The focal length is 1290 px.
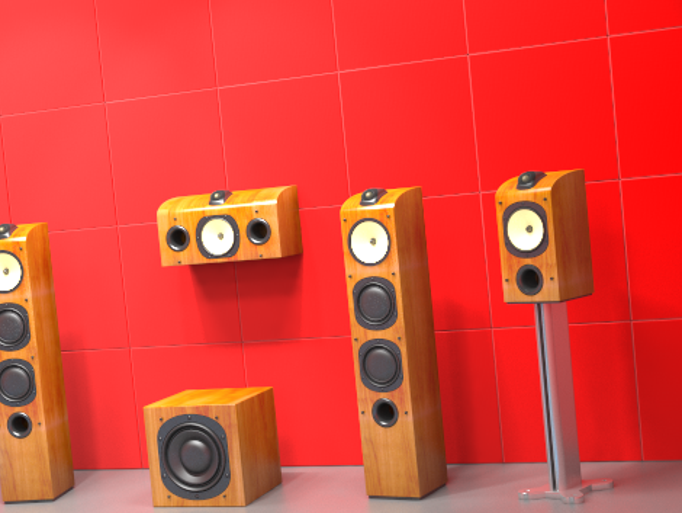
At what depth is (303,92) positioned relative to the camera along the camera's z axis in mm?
4896

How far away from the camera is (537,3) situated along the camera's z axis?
4589mm

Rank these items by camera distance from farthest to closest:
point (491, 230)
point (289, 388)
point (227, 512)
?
1. point (289, 388)
2. point (491, 230)
3. point (227, 512)

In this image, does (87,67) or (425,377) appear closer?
(425,377)

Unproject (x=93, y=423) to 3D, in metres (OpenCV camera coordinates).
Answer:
(-1.03, 0.69, 5.31)

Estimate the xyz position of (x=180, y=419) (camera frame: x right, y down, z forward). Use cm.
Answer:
(-56, 57, 448)

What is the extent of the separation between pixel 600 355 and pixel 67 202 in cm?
223

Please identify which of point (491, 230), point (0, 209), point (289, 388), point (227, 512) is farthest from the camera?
point (0, 209)

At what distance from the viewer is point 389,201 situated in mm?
4278

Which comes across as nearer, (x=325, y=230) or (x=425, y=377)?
(x=425, y=377)

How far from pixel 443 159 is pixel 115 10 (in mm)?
1474

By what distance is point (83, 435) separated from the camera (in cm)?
533

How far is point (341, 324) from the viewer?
4.92 m

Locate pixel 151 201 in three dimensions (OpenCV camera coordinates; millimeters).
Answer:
(-760, -221, 5142)

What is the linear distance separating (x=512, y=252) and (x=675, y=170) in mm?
744

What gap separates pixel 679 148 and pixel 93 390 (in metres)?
2.52

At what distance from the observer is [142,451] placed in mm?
5241

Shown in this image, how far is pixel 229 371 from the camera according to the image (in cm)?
509

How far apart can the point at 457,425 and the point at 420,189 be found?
946mm

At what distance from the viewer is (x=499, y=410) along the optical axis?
187 inches

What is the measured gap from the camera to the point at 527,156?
15.2 feet

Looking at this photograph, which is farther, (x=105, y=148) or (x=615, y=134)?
(x=105, y=148)

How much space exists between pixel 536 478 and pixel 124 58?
7.52ft
